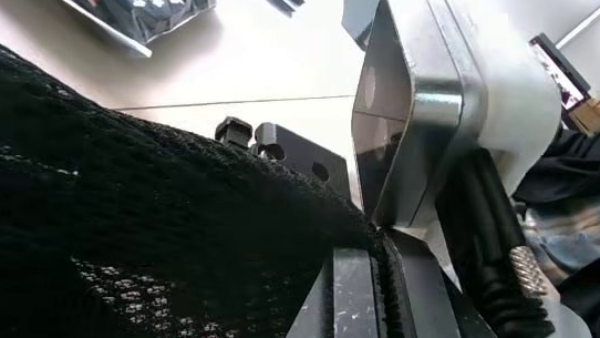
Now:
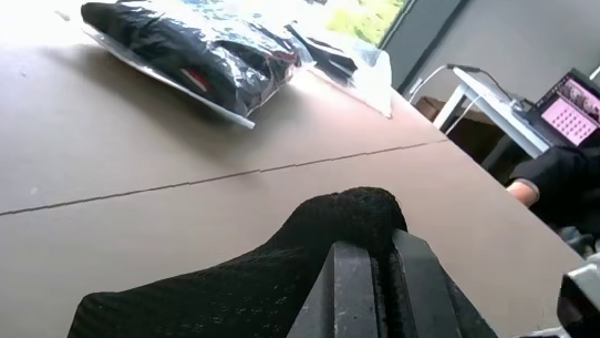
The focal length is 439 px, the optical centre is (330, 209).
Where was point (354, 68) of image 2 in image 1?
[301, 1]
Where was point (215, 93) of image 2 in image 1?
[105, 9]
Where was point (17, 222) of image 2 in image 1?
out of view
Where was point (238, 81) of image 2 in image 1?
out of view
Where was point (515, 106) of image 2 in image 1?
hidden
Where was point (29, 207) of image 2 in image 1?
out of view
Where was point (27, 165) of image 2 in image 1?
out of view
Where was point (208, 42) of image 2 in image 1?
out of view
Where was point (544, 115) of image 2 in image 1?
hidden
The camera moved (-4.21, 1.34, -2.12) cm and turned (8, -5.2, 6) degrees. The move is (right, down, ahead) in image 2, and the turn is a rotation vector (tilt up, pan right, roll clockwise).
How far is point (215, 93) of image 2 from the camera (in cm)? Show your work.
In image 1: (105, 9)
Lens distortion: small
Without the rotation = (105, 9) rotated by (-8, 5.2, -6) degrees = (148, 105)
Disparity in x = 148 - 215 = -67 px
Pixels from centre = 148 - 330 = -182 px
Depth = (focal length * move right - pixels from centre * move ahead) / disparity = (439 * (-4.21) - (-182) * (-2.12)) / (-67) = (-1848.19 - 385.84) / (-67) = -2234.03 / (-67) = 33.3 cm
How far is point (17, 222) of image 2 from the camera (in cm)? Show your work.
In image 1: out of view, so can't triangulate
Estimated depth: about 19.4 cm
